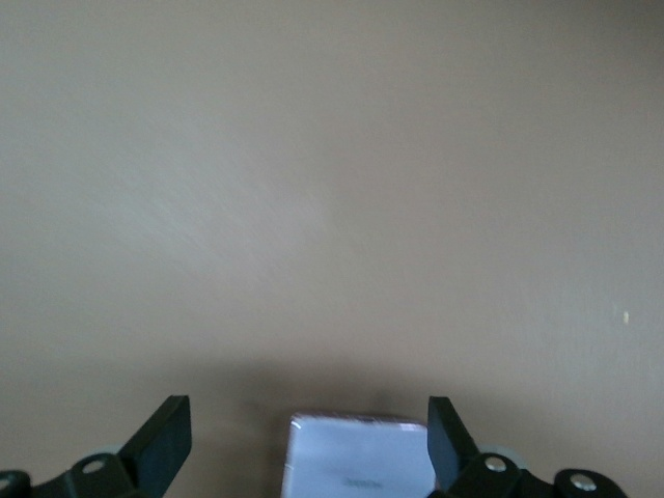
How far back from the lens is the pale-lilac phone seen at (359, 462)? A rough figure will do. 0.19m
Estimate the real-world distance between the pale-lilac phone seen at (359, 462) and pixel (201, 112). A rough figure will do. 0.20m
Based on this photo, what's the distance between pixel (425, 193) and pixel (583, 472)? A rough figure will do. 0.16m
Give an estimate of the distance between pixel (434, 71) and pixel (17, 201). A rough figure will do. 0.24m
Tell me the distance from the viewpoint to pixel (583, 472). A rough figure will do. 0.10m
Please give distance of pixel (379, 353) from pixel (199, 305). A rough figure will do. 0.10m
is the camera less than 0.1m away from pixel (434, 71) no
